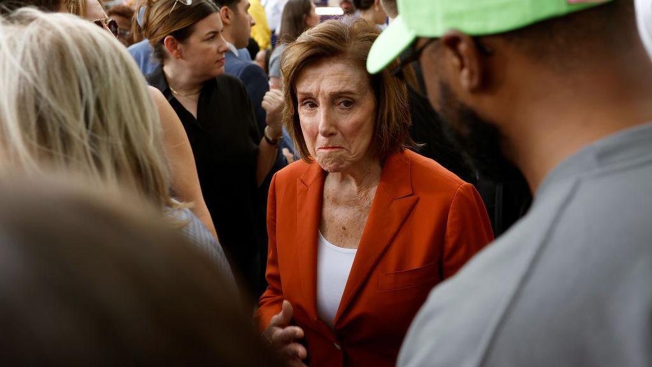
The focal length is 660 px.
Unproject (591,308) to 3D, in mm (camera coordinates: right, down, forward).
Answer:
(388, 183, 962)

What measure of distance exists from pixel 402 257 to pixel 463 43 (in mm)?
1088

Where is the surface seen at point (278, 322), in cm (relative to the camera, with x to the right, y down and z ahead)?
(-17, 49, 232)

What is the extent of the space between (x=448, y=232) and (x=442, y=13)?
104 cm

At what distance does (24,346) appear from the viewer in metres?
0.57

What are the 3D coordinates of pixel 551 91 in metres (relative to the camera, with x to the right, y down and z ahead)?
(0.41, -0.17, 1.21)

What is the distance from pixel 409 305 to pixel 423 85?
916 millimetres

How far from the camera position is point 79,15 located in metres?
2.49

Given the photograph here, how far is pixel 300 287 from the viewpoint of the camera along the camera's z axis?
7.84 feet

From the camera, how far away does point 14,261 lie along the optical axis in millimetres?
591

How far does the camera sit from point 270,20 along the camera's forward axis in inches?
347

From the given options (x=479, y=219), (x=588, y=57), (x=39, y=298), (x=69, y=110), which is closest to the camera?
(x=39, y=298)

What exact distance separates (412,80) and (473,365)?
3.03 ft

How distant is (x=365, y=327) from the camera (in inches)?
87.8

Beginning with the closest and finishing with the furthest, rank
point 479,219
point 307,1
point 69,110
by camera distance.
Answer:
point 69,110 → point 479,219 → point 307,1

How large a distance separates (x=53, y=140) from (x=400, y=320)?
4.12 ft

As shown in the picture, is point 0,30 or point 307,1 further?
point 307,1

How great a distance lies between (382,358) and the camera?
7.42 feet

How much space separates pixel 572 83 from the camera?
1188 millimetres

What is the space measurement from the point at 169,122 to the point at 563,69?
158 cm

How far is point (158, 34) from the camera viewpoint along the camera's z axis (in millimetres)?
3674

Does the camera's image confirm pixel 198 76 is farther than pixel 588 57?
Yes

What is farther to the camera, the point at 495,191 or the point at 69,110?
the point at 495,191
